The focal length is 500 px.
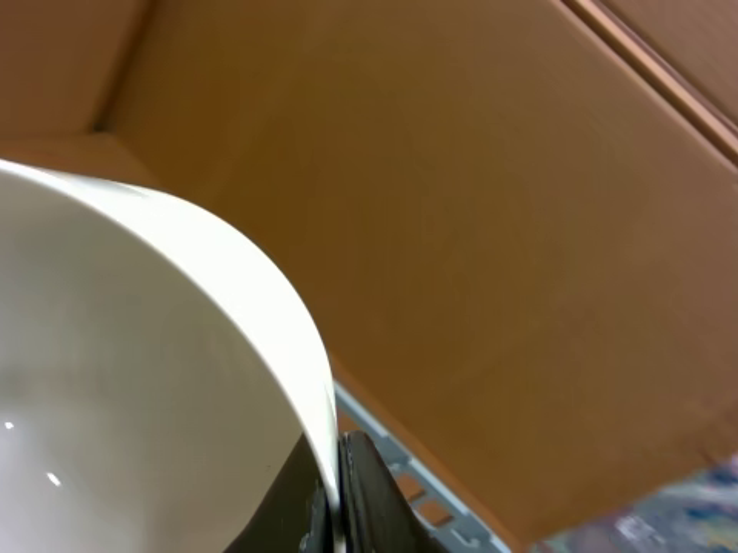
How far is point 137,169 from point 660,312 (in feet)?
2.007

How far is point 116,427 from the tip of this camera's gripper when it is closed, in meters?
0.070

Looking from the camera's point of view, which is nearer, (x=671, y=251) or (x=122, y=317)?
(x=122, y=317)

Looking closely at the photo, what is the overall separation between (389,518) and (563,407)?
538 mm

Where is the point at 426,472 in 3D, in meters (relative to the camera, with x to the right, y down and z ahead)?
(0.049, 0.167, 0.430)

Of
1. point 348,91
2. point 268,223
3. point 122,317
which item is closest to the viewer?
point 122,317

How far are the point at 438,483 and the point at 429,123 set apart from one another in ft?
1.104

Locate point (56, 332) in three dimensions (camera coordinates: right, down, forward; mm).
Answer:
(-78, 14, 119)

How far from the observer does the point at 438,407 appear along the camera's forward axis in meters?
0.597

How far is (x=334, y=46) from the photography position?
1.667 feet

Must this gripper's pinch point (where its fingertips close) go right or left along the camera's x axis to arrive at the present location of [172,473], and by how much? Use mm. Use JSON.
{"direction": "left", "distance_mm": 45}

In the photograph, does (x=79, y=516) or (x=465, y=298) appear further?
(x=465, y=298)

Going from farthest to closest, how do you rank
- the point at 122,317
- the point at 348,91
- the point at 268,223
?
1. the point at 268,223
2. the point at 348,91
3. the point at 122,317

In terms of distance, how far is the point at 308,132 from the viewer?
545 mm

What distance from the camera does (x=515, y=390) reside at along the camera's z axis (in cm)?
55.8

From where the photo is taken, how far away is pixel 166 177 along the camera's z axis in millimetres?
624

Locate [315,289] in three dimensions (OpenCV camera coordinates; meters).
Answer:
(-0.065, 0.016, 0.602)

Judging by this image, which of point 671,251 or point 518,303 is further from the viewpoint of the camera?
point 518,303

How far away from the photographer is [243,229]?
2.003 feet

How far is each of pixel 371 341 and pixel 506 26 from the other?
356 mm

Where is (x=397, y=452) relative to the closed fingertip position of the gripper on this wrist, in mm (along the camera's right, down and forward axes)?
(31, 116, 335)

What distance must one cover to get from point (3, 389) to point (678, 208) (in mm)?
502

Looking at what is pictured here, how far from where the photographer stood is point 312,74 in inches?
20.61

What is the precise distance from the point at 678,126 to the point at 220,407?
46.1cm

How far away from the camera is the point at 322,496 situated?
0.065 m

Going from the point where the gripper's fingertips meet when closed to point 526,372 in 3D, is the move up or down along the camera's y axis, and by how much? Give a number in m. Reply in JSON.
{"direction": "down", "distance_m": 0.069}

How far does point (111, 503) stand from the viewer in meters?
0.129
